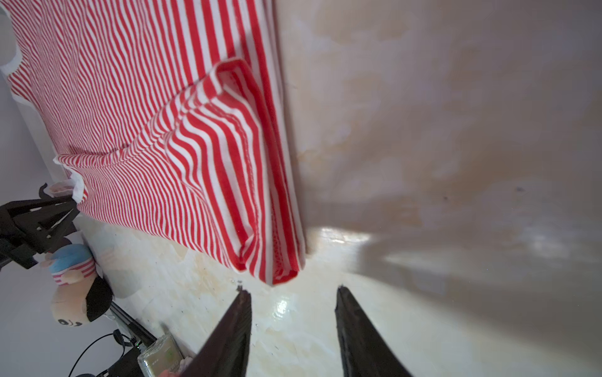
can u tell if the striped cloth seen at (149, 81) is left or right of gripper
Answer: Left.
How much do I need to move up or down, in my own frame, to center the gripper on the striped cloth seen at (149, 81)? Measure in m.
Answer: Up 0.079 meters.
Need depth of the striped cloth seen at (149, 81) from the camera. Measure in m.
Answer: ~0.146 meters.
